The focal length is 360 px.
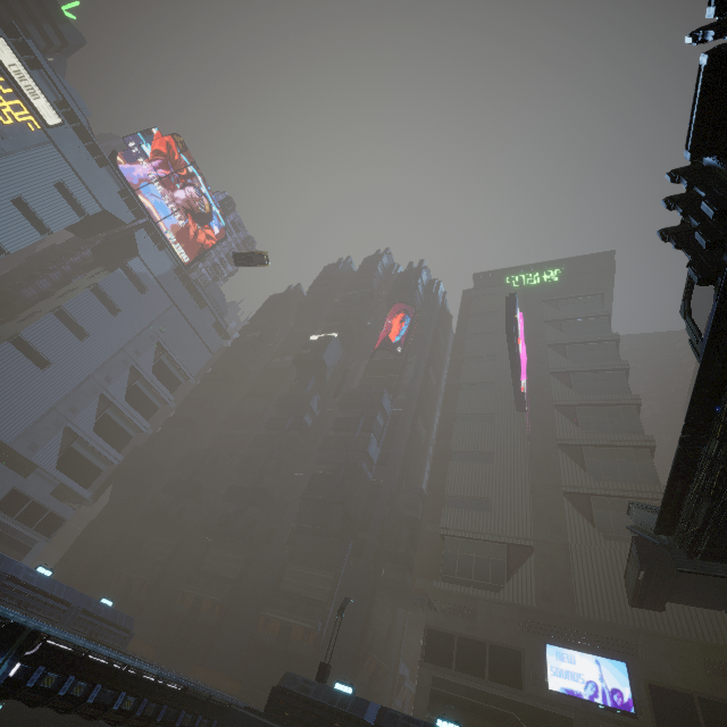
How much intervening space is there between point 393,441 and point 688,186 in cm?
4395

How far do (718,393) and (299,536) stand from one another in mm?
41011

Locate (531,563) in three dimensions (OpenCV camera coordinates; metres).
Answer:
(15.37, 18.39, 33.34)

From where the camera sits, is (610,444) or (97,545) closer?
(610,444)

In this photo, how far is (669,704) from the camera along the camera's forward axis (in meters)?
24.6

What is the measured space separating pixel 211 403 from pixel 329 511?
39075 millimetres

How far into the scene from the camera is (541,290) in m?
64.4

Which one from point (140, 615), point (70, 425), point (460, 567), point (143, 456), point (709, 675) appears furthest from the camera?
point (143, 456)

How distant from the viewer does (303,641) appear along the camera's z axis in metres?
33.9

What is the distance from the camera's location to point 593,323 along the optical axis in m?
54.8

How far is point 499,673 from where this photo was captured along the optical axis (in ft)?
93.9

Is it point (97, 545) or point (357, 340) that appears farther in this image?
point (357, 340)

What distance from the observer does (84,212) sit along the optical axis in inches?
2047

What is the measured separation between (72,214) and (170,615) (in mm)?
53202

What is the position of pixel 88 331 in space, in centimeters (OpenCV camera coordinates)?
(-3870, -455, 5106)

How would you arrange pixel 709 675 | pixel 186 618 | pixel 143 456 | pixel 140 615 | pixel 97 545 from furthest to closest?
1. pixel 143 456
2. pixel 97 545
3. pixel 140 615
4. pixel 186 618
5. pixel 709 675

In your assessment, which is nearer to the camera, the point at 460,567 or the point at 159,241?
the point at 460,567

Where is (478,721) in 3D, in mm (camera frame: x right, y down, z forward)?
(8500, 26420, 26797)

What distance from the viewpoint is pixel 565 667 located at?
27.3 m

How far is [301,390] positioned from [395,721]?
161ft

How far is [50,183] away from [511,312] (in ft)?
201

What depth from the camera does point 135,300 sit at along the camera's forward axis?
5750cm

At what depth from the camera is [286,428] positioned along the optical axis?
53812 millimetres
